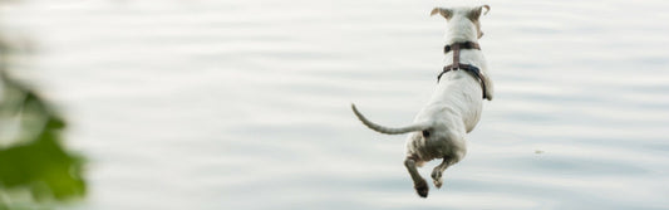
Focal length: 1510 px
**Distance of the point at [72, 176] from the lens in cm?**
166 cm

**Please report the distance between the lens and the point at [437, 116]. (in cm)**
359 cm

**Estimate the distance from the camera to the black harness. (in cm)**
386 cm

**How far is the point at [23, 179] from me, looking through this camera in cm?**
164 cm

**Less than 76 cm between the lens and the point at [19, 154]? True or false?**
false

